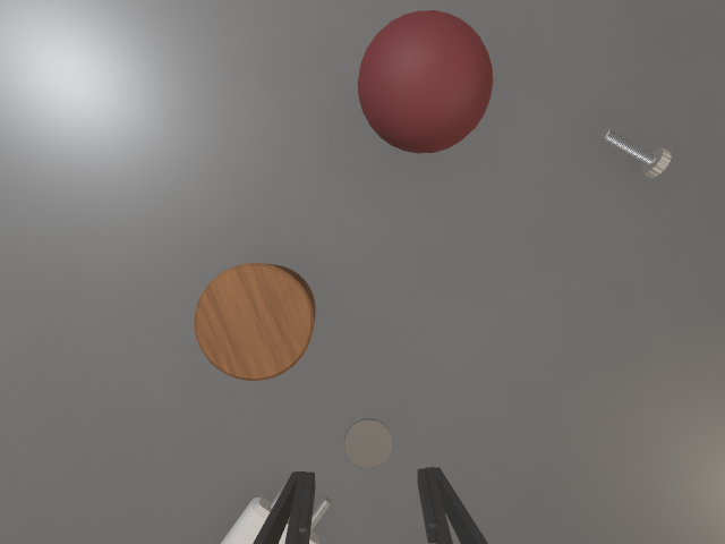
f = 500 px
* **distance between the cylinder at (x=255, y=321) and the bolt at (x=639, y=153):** 19.8 centimeters.
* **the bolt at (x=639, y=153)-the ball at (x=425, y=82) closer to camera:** The ball.
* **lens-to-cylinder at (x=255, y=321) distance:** 17.7 centimeters.
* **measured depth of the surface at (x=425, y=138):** 20.1 centimeters.
